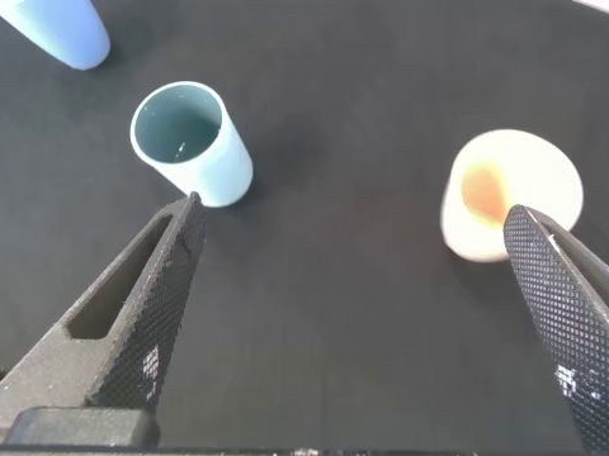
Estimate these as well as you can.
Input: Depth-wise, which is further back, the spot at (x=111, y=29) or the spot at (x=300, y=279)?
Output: The spot at (x=111, y=29).
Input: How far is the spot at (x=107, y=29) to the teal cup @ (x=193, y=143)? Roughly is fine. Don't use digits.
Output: Eight inches.
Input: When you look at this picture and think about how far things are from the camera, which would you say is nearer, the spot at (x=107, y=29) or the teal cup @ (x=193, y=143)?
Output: The teal cup @ (x=193, y=143).
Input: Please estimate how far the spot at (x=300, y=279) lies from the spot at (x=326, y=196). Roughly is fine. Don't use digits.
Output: Three inches.
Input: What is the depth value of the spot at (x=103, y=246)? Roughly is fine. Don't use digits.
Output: Fifteen inches.
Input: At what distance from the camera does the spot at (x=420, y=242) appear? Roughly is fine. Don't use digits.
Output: Fourteen inches.
